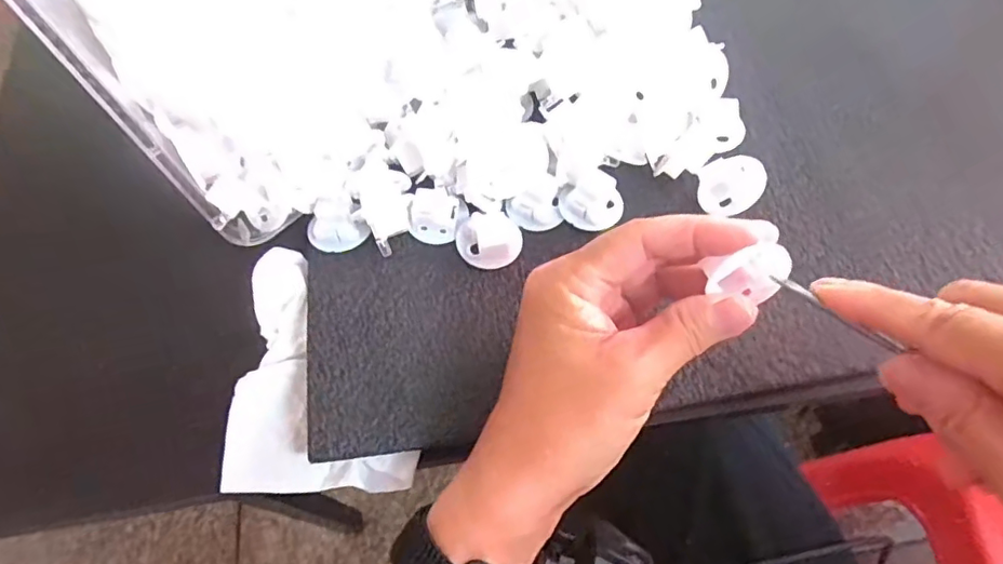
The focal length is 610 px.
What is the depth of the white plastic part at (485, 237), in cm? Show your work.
Edges: (455, 240), (523, 240)
True size: about 3.4 cm
Apparent size = 523 - 455 = 68 px
Distance = focal length * true size / apparent size = 610 * 3.4 / 68 = 30.5 cm
